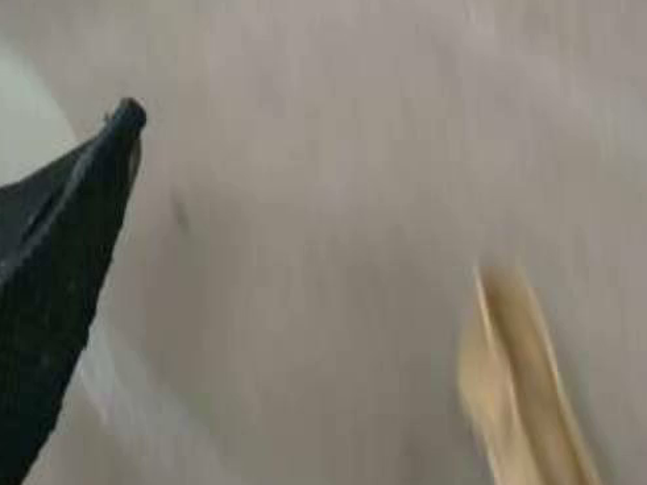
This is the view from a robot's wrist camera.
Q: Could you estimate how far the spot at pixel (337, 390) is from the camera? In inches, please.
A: 20.2
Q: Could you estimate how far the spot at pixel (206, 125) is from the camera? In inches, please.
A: 24.8
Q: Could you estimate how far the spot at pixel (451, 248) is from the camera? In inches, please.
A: 21.1
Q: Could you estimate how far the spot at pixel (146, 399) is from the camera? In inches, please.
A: 21.2
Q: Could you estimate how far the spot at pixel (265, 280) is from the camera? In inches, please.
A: 22.0
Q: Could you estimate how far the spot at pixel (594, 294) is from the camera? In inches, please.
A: 19.7
